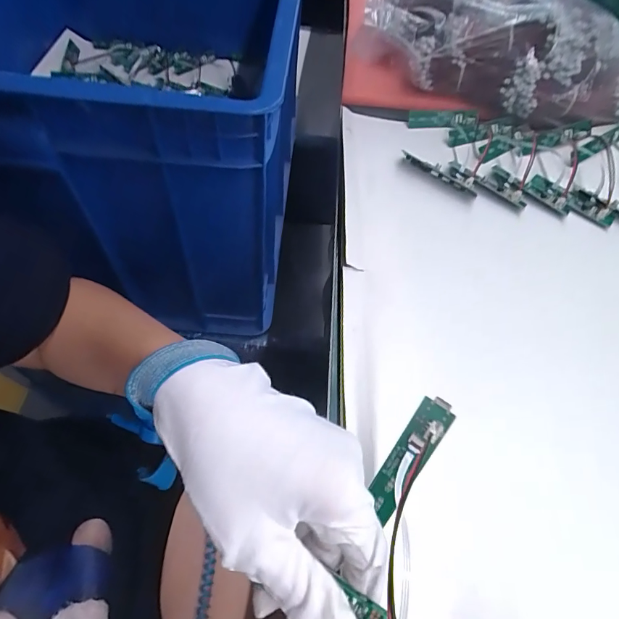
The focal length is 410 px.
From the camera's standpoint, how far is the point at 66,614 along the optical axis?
0.264m

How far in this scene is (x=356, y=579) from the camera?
0.164m

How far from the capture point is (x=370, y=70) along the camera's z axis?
497 mm

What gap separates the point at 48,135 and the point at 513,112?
0.470 m

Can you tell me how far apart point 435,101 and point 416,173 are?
0.123 meters

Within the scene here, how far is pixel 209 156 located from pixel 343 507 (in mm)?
234

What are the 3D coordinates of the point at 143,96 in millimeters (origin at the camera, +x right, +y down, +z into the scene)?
(-98, -126, 243)

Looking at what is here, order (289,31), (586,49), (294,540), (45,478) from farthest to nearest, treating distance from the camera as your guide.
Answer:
(586,49) → (289,31) → (45,478) → (294,540)

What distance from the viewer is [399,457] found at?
213 mm

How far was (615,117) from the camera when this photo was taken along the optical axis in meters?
0.455

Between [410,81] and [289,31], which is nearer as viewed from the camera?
[289,31]

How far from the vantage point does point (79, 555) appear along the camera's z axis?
0.911 feet

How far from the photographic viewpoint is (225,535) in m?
0.154

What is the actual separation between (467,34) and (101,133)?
0.394m

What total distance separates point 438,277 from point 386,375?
170 millimetres

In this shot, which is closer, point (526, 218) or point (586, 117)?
point (526, 218)

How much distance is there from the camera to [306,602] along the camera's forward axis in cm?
15.6

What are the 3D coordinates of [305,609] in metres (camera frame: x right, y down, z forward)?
(-0.002, 0.114, 0.156)

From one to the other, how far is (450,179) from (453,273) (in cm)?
12.4

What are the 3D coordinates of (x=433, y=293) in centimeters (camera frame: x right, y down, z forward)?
(15.8, -2.1, 52.1)

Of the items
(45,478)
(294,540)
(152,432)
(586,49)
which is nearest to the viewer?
(294,540)

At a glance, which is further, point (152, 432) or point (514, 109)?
point (514, 109)

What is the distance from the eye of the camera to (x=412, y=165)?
16.28 inches
